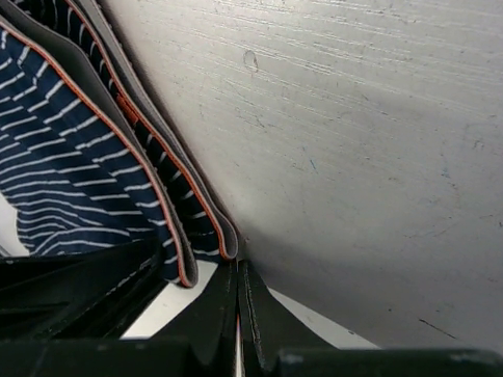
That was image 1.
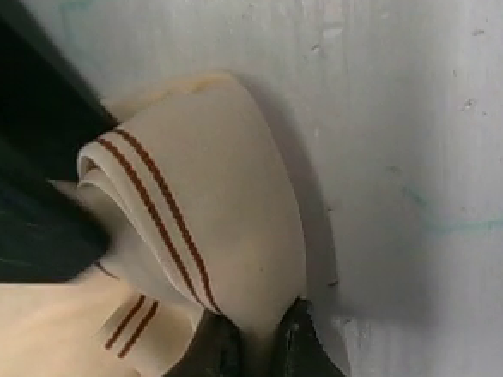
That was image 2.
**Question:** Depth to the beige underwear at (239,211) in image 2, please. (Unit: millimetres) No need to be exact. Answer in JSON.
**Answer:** {"estimate_mm": 133}

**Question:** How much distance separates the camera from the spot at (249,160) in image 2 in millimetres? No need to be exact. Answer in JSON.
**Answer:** {"estimate_mm": 136}

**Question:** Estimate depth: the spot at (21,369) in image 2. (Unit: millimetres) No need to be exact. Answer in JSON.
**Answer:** {"estimate_mm": 175}

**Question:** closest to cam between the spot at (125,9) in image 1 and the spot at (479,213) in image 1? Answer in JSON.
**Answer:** {"estimate": "spot at (479,213) in image 1"}

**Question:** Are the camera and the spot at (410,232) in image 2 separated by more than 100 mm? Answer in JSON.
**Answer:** {"estimate": true}

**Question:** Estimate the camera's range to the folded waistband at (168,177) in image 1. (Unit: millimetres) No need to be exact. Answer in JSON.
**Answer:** {"estimate_mm": 128}

